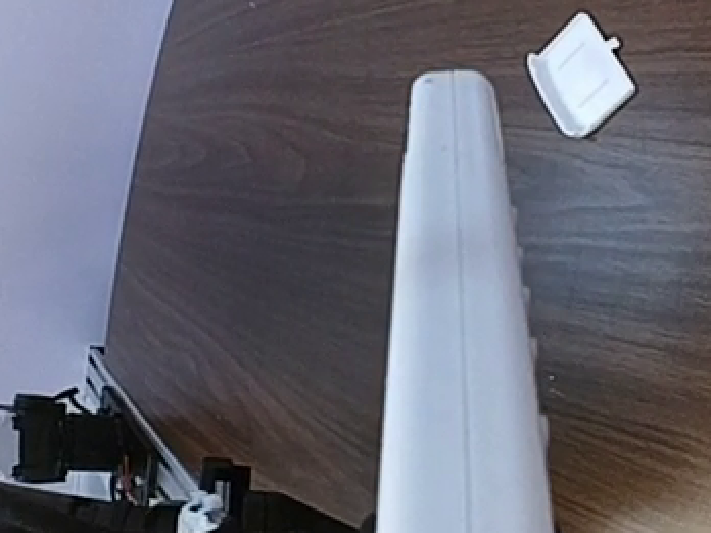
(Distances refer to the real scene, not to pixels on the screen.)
Straight-line distance, the point at x=425, y=133 to the point at x=123, y=429: 0.67 m.
The estimated depth of the point at x=123, y=429 from the camera is 0.69 m.
The distance from the camera to the point at x=182, y=395 comes out to 0.60 m.
In terms of distance to the camera, between the point at x=168, y=331 and the point at x=291, y=348 the larger belongs to the point at x=168, y=331.
The range from the camera to the point at x=425, y=133 is 0.11 m.
The point at x=180, y=525 lies at roughly 0.27 m from the camera.
Along the camera's viewing axis, the point at x=403, y=111 is 0.38 m out.
The 3D distance between the point at x=180, y=525 and the point at x=291, y=348 comes to 0.19 m.
